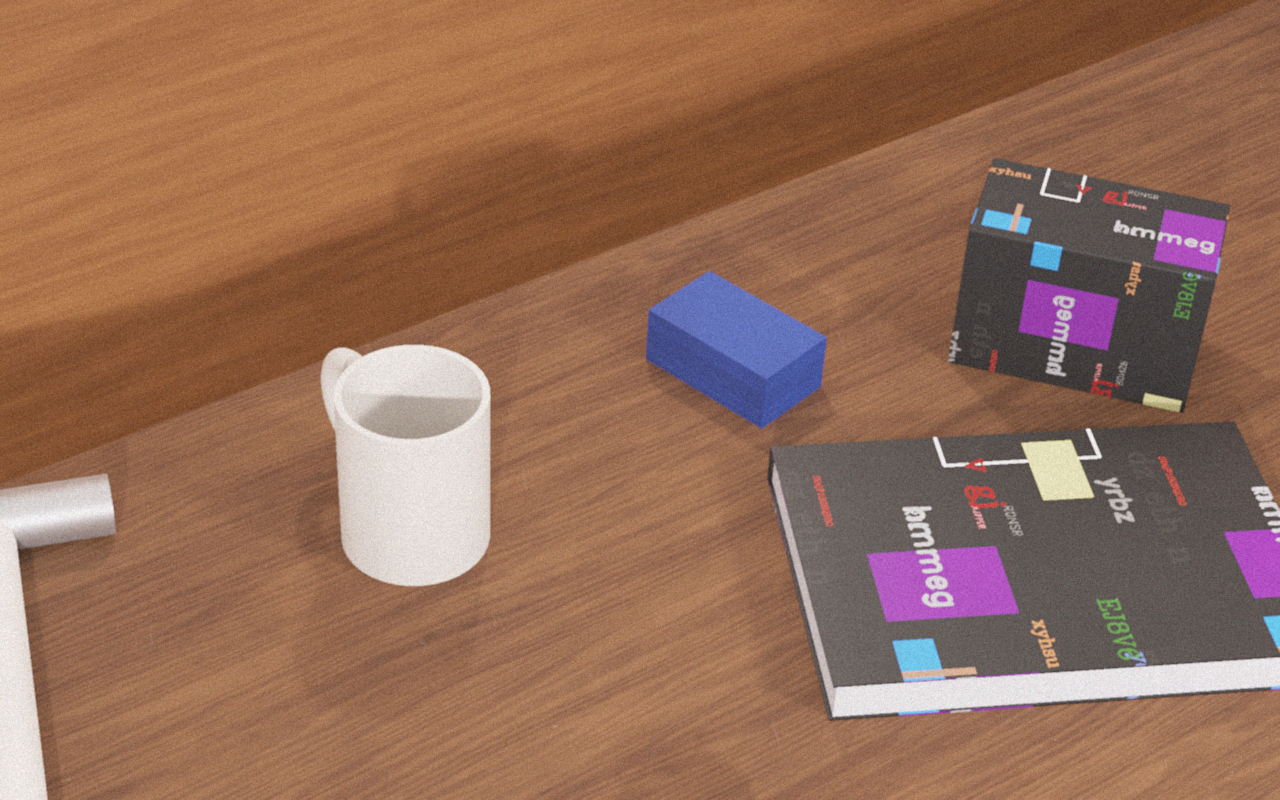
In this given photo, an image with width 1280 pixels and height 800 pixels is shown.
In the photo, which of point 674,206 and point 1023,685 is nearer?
point 1023,685

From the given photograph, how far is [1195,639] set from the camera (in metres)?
0.99

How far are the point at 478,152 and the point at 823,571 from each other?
1.824ft

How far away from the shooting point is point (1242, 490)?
106.7 cm

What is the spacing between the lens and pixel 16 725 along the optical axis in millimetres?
924

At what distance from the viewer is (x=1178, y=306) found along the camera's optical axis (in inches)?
43.43

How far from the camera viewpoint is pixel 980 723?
3.211ft

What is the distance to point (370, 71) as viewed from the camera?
4.588ft

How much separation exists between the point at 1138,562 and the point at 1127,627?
0.137 feet

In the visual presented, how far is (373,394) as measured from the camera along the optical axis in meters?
1.03

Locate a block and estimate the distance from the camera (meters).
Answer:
[735, 348], 1.116 meters

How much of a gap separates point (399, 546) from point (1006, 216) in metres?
0.33

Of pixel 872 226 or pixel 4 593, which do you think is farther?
pixel 872 226

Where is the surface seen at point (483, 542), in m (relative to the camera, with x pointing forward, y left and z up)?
(1.040, 0.069, -0.063)

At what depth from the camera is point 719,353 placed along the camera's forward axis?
1.11m

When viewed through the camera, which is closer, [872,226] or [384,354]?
[384,354]

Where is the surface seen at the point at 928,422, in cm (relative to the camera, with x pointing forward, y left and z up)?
(112.7, -13.8, -1.1)

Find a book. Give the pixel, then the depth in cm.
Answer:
[1032, 567], 102.2 cm

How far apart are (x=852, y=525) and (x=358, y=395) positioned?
0.735 ft
